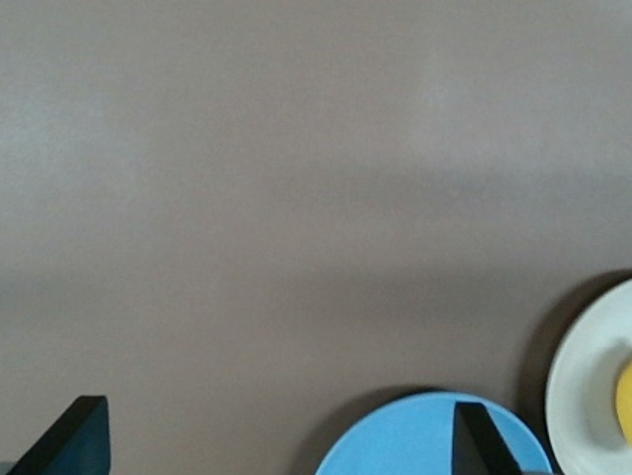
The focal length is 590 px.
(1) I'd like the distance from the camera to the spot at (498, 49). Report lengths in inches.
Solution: About 16.9in from the camera.
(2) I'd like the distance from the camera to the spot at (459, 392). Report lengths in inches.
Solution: About 18.0in from the camera.
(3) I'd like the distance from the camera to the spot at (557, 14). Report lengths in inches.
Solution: About 17.0in from the camera.
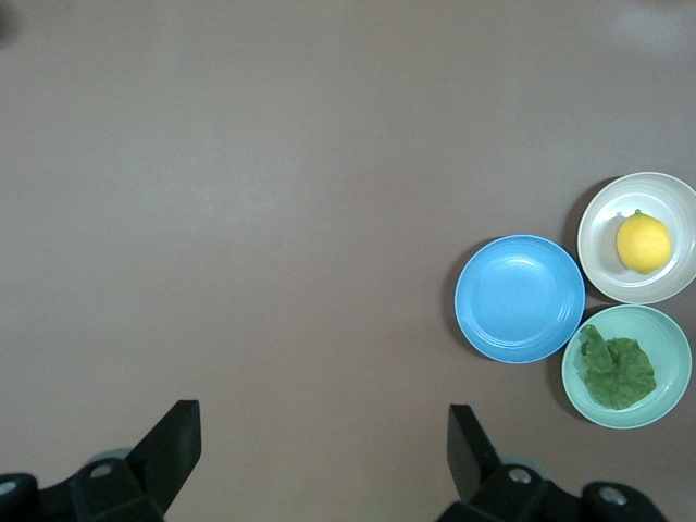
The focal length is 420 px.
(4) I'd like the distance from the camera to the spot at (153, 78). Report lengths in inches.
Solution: About 25.0in from the camera.
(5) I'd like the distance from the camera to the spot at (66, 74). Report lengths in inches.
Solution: About 25.1in from the camera.
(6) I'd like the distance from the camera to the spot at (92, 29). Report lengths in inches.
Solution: About 24.8in from the camera.
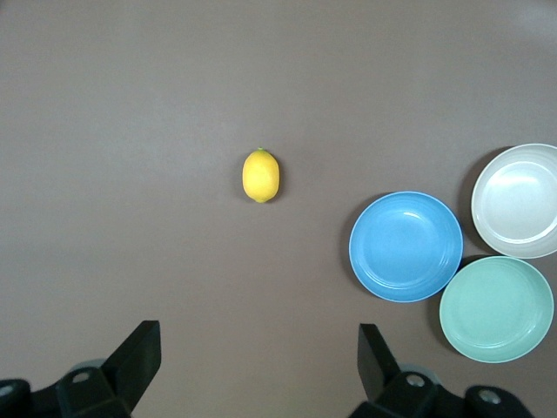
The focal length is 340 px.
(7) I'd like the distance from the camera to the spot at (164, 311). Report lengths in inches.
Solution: About 25.3in from the camera.
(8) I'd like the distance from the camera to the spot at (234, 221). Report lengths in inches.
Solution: About 24.4in from the camera.
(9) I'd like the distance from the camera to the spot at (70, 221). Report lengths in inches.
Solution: About 24.9in from the camera.
